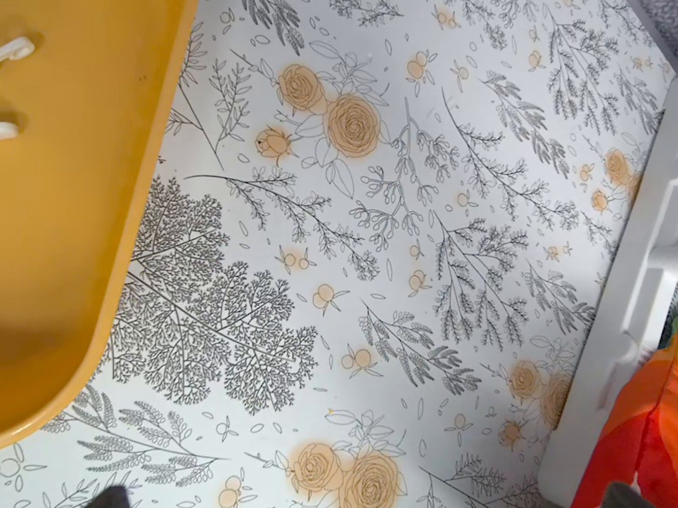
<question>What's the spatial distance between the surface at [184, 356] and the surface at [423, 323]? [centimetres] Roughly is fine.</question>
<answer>roughly 16 cm</answer>
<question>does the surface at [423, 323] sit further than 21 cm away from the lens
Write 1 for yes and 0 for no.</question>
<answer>1</answer>
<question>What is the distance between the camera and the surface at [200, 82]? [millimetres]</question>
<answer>Roughly 273 mm.</answer>
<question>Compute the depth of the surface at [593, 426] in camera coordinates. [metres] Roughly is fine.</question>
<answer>It's about 0.35 m away.</answer>
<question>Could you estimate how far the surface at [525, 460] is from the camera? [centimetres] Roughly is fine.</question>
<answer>36 cm.</answer>
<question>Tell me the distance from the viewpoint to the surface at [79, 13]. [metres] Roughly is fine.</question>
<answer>The camera is 0.25 m from the surface at [79, 13].</answer>
